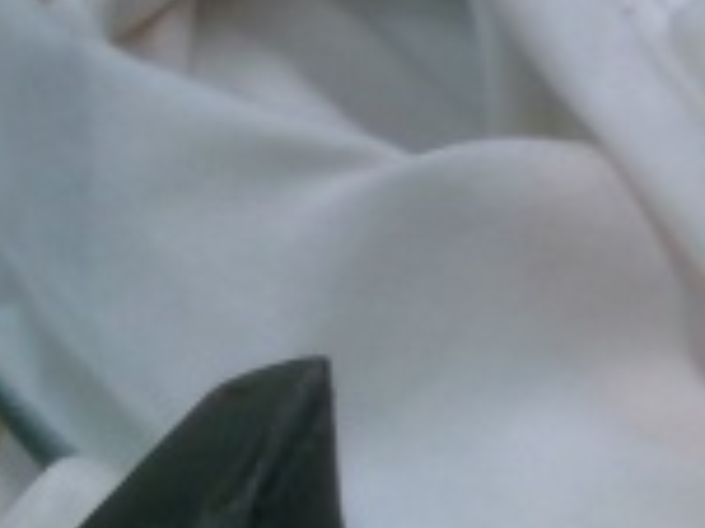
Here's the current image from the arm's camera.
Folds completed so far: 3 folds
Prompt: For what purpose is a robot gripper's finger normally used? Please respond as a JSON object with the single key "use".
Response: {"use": "grasping and holding objects"}

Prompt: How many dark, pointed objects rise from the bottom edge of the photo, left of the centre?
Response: One dark object

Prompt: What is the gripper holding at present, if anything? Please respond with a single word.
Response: Nothing

Prompt: So is the spot at (613, 422) further from the camera than 23 centimetres, would you say?
Response: no

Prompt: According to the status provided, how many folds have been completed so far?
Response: 3 folds

Prompt: What is the depth value of the spot at pixel (413, 450) (cm)? A rough figure will do.
Response: about 19 centimetres

